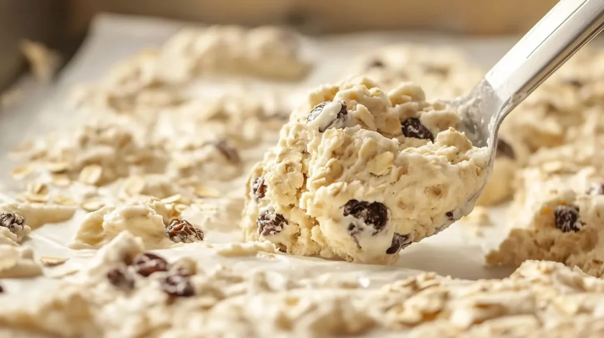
The width of the raisin located at column 367, row 214 is 8 millimetres.
The small dough lump located at column 363, row 174 is approximately 63 millimetres in width.
The vector from the raisin located at column 367, row 214 to the small dough lump located at column 363, row 174 has a length of 11 millimetres.
